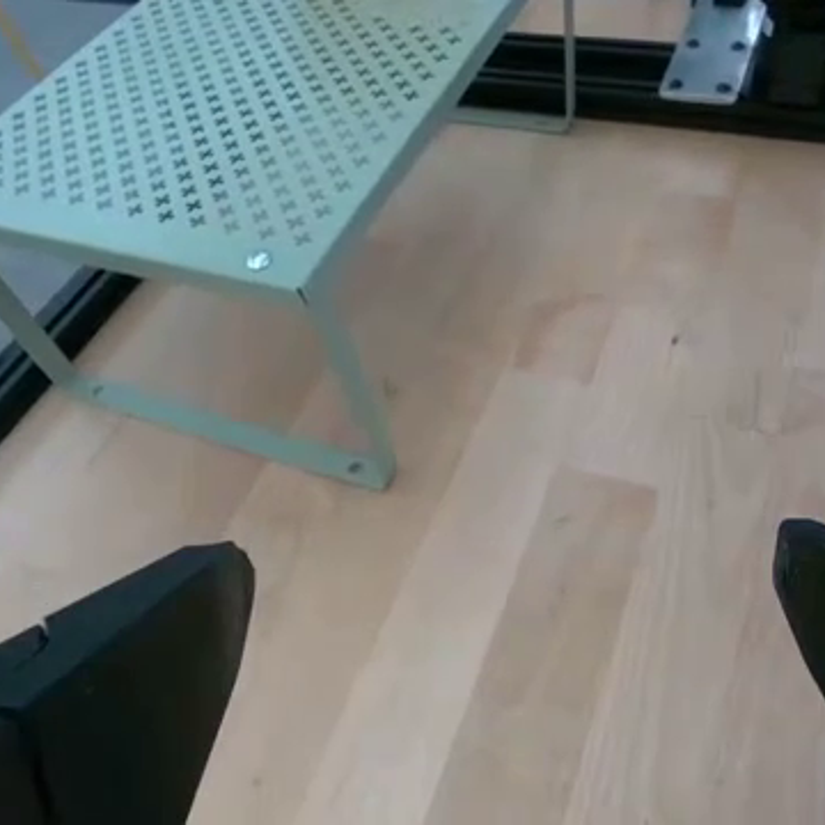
Where is the rack located at x=214, y=150 vertically relative to where my hand is pointing, in the wrist camera image? Use cm. Leave out the unit. Positive means up. Answer: 5.6
left or right to line up w/ the rack located at x=214, y=150? Answer: left
Would the rack located at x=214, y=150 remain out ahead of the end effector after it moves 15 cm forward? Yes or no? Answer: Yes.
